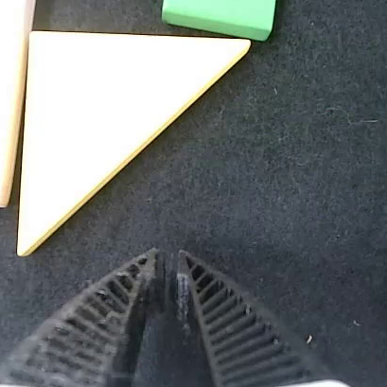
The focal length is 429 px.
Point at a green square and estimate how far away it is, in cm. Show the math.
Pixel: (220, 1)
Edges: (162, 9), (274, 9)
Apparent span = 274 − 162 = 112 px
Actual span ≈ 3.5 cm
Depth = focal length × actual span / apparent span = 429 × 3.5 / 112 = 13.4 cm
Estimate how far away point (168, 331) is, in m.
0.13
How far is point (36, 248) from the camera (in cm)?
13.1
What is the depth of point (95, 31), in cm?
13.9
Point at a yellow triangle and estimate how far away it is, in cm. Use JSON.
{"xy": [96, 110], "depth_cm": 12.6}
